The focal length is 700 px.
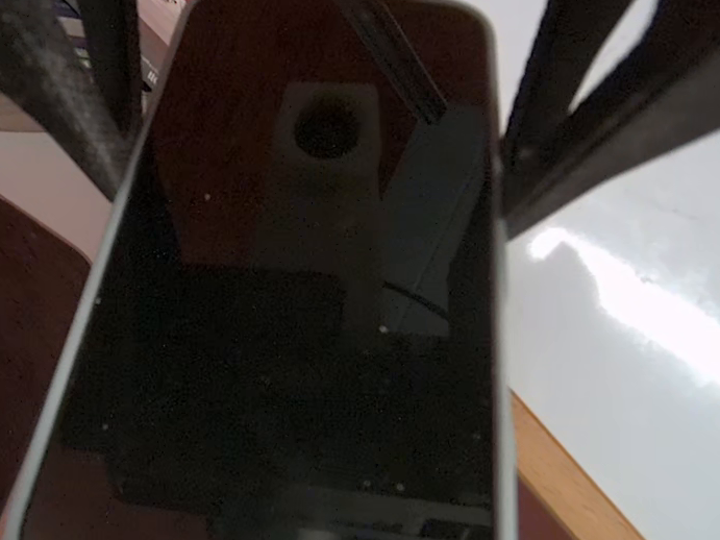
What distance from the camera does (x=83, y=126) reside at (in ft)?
0.37

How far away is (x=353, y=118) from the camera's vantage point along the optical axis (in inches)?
5.54

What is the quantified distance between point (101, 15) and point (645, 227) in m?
0.26

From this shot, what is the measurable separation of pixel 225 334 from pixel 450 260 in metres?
0.04

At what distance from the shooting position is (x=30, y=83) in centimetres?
9.9

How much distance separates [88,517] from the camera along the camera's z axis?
0.296 feet

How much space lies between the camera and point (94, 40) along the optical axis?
0.435 feet

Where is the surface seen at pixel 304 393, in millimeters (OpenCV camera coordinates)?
(-9, 18, 108)

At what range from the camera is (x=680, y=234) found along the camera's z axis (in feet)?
1.08

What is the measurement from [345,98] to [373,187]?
2.0 centimetres

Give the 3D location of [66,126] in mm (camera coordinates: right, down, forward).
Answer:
(-48, -22, 112)

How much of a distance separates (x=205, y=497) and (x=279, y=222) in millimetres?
50

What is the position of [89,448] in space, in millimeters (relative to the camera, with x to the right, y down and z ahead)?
(-40, 24, 96)

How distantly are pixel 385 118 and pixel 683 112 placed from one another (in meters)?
0.06

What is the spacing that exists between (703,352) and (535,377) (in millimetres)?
63

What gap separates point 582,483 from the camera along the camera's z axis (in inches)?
11.43

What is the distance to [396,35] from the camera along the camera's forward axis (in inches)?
6.05

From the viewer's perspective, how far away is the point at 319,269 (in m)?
0.12
